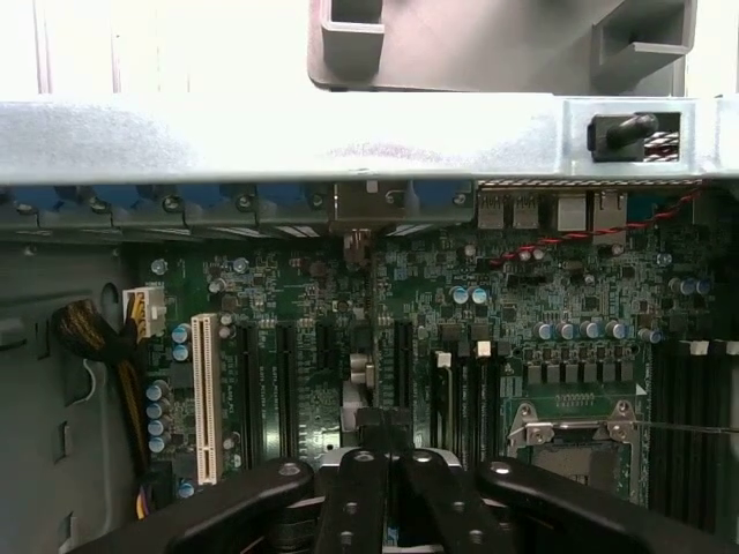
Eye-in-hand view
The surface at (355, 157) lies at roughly 8.9 cm from the camera.
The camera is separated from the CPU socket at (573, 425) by 24.4 cm.
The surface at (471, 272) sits 24.4 cm from the camera.
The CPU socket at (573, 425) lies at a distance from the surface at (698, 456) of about 8.0 cm.
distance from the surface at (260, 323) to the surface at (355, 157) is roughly 16.6 cm
